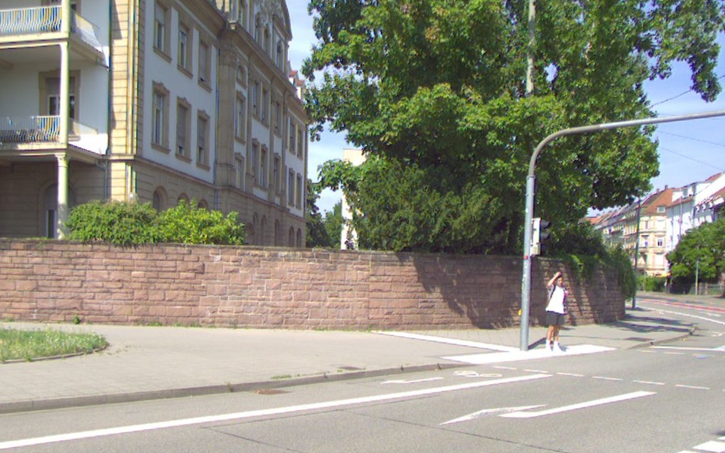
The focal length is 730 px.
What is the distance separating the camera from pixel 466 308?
2384cm

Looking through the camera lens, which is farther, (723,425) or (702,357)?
(702,357)

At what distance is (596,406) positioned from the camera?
9817 millimetres

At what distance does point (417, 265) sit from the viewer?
22.7 m

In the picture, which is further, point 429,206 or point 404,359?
point 429,206

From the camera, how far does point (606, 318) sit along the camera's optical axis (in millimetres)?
30604

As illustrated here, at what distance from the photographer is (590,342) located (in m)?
21.0

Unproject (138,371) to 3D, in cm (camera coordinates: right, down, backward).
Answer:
(-343, 213, -1080)

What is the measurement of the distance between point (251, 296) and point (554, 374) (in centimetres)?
939

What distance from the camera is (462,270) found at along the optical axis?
934 inches

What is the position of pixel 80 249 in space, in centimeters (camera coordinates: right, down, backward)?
(-759, 56, -1900)

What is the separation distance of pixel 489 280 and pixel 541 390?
1326 centimetres

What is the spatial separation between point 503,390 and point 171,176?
2746 centimetres

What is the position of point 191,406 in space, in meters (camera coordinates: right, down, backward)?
(-2.14, 2.16, -8.88)

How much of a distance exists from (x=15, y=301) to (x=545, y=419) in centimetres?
1518

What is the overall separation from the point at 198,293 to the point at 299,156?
46265 millimetres

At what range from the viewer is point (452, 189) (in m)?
21.6

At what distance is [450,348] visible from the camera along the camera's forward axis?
17.6 m

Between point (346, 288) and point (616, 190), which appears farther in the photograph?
point (616, 190)

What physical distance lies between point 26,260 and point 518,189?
55.4 ft

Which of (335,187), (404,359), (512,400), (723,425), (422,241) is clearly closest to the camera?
(723,425)

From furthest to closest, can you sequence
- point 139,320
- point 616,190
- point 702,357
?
point 616,190
point 139,320
point 702,357

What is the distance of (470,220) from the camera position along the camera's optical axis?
21674 millimetres
